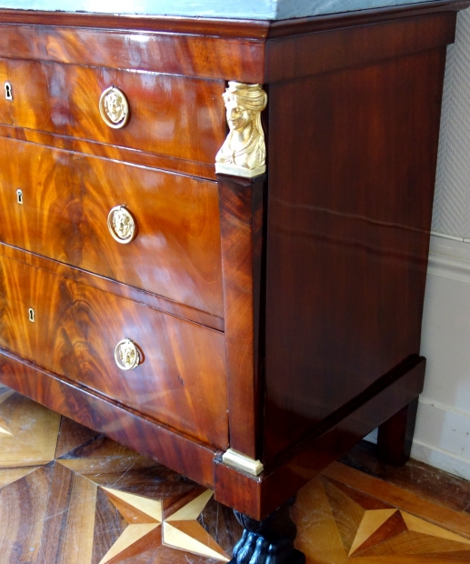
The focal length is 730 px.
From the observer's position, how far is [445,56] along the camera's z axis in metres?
1.00

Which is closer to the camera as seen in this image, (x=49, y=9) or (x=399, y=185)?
(x=49, y=9)

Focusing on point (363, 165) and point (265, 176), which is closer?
point (265, 176)

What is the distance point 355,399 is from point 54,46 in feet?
1.99

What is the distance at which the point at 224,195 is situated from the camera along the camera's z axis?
2.42 ft

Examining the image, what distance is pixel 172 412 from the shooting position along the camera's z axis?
0.95m

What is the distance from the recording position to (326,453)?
0.98 meters

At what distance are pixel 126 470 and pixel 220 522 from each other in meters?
0.20

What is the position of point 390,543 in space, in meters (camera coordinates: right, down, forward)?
(0.23, 0.38, 1.06)

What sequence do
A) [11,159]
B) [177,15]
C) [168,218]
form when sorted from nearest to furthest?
[177,15] → [168,218] → [11,159]

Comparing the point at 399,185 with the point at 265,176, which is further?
the point at 399,185

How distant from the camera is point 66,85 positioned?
87cm

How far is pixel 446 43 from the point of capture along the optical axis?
38.2 inches

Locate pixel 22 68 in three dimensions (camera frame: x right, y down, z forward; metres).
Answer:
(-0.27, -0.27, 0.92)

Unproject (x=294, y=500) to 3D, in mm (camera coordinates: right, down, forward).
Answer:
(79, 293, 970)

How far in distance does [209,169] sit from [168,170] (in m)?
0.06

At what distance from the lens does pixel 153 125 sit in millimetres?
803

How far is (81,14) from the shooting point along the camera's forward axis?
2.57 ft

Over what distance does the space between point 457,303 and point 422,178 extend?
22 centimetres

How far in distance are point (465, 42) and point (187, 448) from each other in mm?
668

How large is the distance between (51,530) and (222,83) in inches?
28.6

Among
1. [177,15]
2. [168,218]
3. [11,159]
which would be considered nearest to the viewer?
[177,15]

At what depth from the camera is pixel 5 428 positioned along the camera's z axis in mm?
1339
